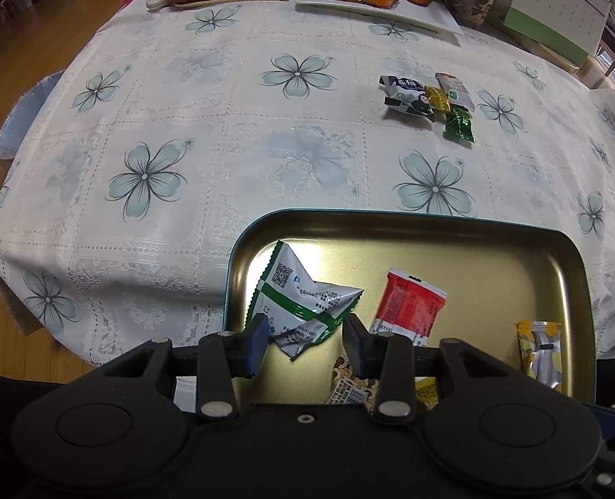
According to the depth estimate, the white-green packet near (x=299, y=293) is 6.8 inches from the camera.
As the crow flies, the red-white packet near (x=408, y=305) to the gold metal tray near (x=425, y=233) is 2.3 inches.
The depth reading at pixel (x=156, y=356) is 3.1 inches.
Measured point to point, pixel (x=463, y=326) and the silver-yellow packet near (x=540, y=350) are 3.1 inches apart.
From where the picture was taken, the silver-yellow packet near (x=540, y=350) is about 7.2 inches away.
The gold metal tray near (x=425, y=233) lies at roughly 8.6 inches from the camera.
